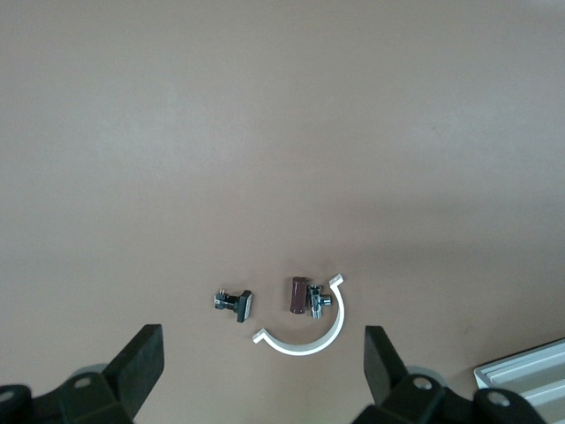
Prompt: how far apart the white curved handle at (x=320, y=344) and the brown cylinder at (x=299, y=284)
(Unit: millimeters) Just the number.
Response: 122

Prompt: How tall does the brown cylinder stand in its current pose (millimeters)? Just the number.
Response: 27

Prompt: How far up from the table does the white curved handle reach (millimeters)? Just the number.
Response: 27

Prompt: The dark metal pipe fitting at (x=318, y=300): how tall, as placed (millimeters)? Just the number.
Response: 20

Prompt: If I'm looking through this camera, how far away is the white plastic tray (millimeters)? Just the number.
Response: 628

